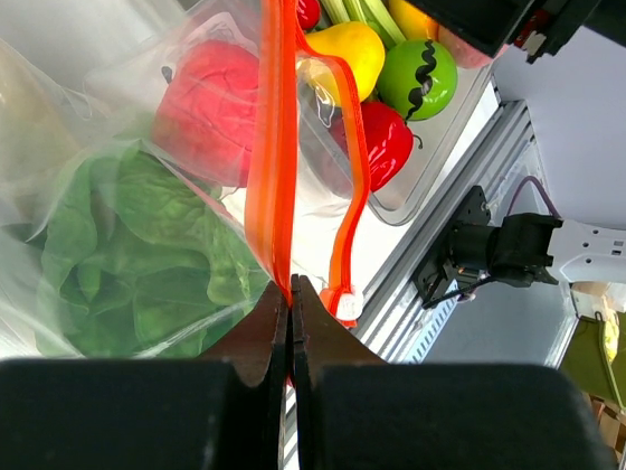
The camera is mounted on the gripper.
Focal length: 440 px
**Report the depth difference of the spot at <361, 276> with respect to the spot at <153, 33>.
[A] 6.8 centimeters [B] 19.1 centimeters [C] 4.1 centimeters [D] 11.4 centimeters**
B

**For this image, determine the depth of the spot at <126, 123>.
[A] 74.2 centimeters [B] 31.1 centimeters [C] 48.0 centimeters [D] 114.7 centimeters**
B

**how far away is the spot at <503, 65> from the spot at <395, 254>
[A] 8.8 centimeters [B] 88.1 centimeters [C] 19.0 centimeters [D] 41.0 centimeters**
D

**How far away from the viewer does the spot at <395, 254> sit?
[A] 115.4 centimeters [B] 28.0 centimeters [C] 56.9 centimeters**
C

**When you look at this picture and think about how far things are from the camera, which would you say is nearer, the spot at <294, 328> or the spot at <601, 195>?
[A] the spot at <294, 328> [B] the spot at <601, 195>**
A

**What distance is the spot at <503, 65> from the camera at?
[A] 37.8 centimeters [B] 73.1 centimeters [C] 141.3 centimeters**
B

